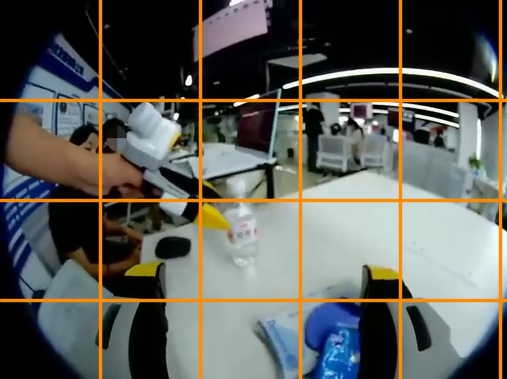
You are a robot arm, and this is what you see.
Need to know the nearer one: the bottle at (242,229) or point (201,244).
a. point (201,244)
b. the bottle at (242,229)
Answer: b
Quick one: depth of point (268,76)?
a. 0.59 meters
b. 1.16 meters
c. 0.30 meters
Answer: a
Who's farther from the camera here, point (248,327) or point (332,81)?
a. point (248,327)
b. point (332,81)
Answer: b
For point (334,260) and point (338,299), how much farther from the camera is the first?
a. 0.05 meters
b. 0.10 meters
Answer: b
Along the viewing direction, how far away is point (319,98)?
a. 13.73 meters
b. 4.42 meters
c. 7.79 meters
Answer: b
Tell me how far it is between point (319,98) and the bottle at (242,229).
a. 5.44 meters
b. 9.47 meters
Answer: a
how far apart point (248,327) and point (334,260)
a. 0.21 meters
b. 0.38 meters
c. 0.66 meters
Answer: a
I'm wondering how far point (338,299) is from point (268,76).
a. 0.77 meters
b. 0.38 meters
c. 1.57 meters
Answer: a
